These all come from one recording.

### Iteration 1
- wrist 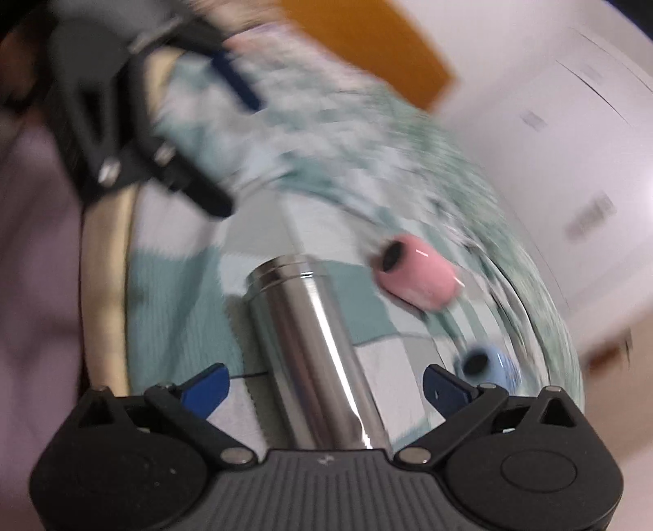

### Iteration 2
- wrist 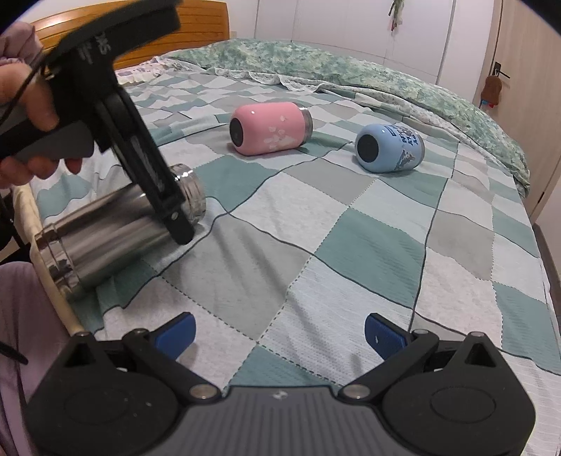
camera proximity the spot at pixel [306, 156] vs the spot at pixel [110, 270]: the spot at pixel [110, 270]
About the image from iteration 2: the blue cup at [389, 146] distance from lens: 35 centimeters
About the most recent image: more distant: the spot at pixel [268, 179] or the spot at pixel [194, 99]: the spot at pixel [194, 99]
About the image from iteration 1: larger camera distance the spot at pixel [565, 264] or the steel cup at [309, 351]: the spot at pixel [565, 264]
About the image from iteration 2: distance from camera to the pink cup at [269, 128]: 35 centimeters
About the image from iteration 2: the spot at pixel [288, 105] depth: 37 centimeters
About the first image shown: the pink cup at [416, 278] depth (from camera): 38 centimeters
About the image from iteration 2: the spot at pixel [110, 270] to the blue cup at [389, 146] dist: 39 centimeters
